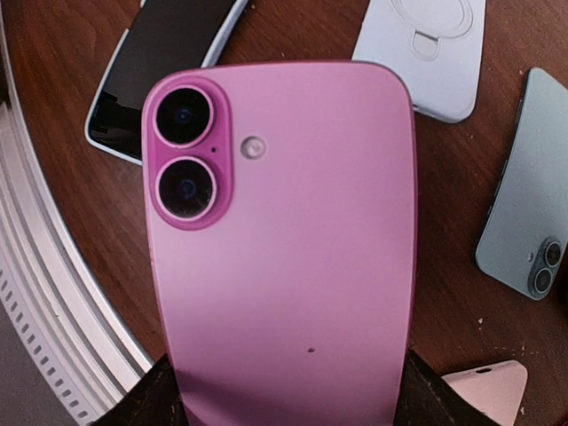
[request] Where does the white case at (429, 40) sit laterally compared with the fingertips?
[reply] 0.080m to the right or so.
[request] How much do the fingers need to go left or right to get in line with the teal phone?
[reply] My estimate is 0.137m to the right.
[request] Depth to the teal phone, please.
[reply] Somewhere near 0.142m.
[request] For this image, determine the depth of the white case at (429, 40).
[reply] 0.142m from the camera.
